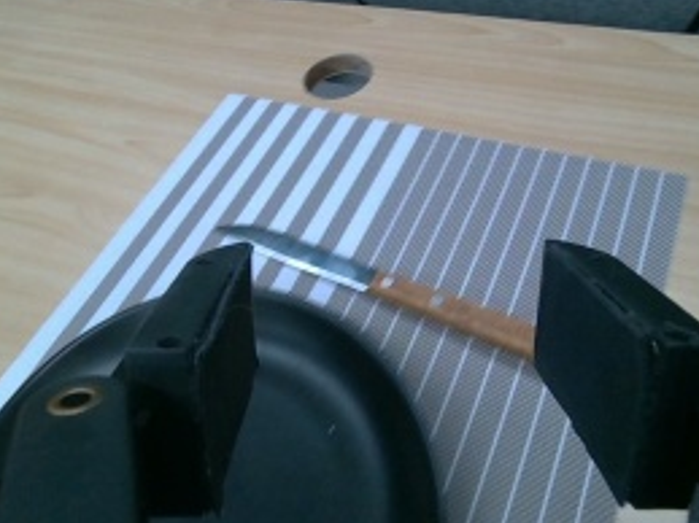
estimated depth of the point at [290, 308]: 0.28 m
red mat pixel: not in the image
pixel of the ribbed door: not in frame
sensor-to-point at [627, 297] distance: 0.08 m
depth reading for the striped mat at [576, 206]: 0.31 m
